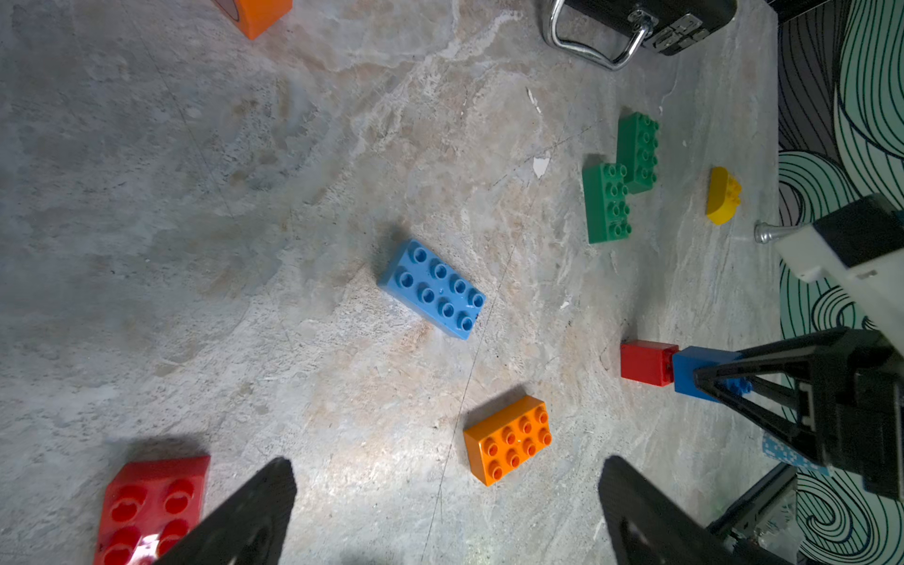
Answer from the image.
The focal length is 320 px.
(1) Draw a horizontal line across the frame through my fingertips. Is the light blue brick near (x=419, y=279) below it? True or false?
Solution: False.
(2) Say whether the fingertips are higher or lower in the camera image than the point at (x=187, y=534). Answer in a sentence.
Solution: The fingertips are higher in the camera image.
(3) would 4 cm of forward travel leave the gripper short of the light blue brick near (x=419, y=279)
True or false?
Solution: True.
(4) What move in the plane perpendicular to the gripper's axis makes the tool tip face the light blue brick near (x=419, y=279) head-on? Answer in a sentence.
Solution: The horizontal and vertical correction to target the light blue brick near (x=419, y=279) is 1.6 cm to the left and 0.8 cm up.
